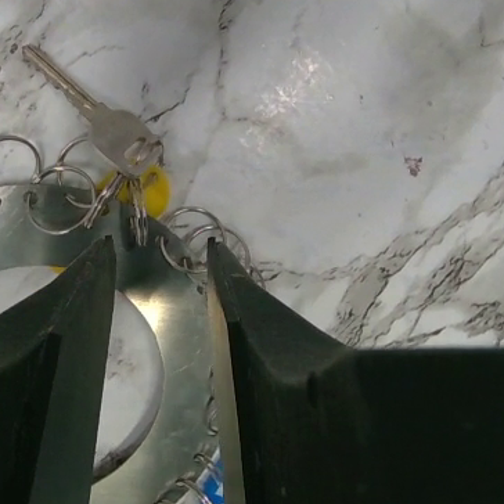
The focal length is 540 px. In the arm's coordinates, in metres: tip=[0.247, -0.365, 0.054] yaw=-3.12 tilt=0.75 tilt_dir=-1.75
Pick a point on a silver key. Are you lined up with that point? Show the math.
Silver key: pixel (119, 136)
Where the gripper would land if it went straight down: (146, 226)
Gap right in the image ≈ -0.008 m
Gap up in the image ≈ 0.030 m
Image right, in the arm's axes = (cos(yaw), sin(yaw)) = (cos(-3.12), sin(-3.12)) = (-1.000, -0.022)
Image up, in the arm's axes = (-sin(yaw), cos(yaw)) = (0.022, -1.000)
Move = gap right × image right + gap up × image up = -0.008 × (-1.000, -0.022) + 0.030 × (0.022, -1.000) = (0.009, -0.030) m
Target = tip + move = (0.247, -0.365) + (0.009, -0.030) = (0.256, -0.395) m
Distance to move = √(0.009² + (-0.030)²) = 0.031 m
Lined up (within 0.02 m)? 0.031 ≥ 0.02, so no
